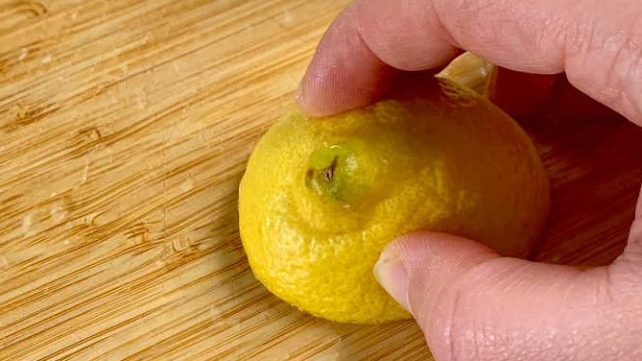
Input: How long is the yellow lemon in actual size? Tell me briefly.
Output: That's around 6.6 cm.
